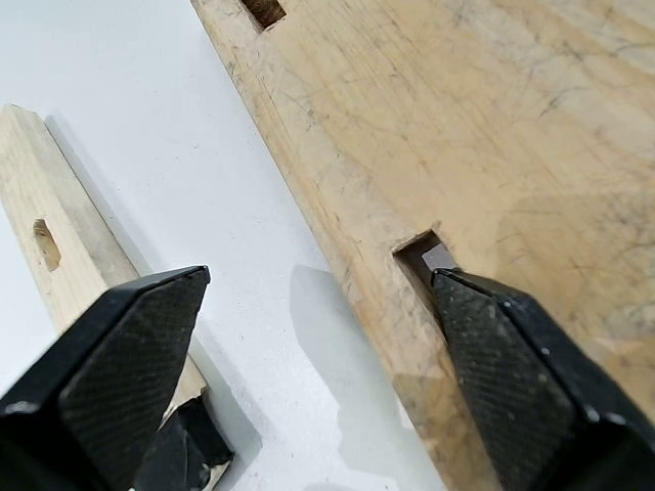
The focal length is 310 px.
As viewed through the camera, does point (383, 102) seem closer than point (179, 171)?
Yes

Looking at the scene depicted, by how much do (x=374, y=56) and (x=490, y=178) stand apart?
2.39 inches

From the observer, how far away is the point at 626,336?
0.076 meters

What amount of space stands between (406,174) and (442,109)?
24mm

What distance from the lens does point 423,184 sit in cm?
9.8

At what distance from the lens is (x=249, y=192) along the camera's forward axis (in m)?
0.145

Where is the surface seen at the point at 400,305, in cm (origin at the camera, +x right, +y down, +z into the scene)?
(2.2, 1.3, 9.3)

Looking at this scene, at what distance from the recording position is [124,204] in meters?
0.166

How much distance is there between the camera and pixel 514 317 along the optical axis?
0.205 ft

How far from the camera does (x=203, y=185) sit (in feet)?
0.503

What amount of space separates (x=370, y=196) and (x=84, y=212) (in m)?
0.150

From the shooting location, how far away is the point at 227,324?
13.5cm

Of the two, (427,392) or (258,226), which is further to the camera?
(258,226)

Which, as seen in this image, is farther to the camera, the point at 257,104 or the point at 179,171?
the point at 179,171

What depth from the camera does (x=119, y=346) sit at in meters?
0.061

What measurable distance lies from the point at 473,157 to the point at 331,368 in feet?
0.290

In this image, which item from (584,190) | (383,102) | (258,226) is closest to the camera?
(584,190)

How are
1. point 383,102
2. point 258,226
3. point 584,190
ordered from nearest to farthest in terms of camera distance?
point 584,190
point 383,102
point 258,226

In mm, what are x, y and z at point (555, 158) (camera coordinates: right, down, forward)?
(64, -29, 87)

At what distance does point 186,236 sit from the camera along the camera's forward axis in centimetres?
15.0

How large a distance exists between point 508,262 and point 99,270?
15.7 centimetres

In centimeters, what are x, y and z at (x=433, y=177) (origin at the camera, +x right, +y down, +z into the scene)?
(3.3, -2.7, 9.7)

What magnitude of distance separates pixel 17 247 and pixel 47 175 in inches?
2.53
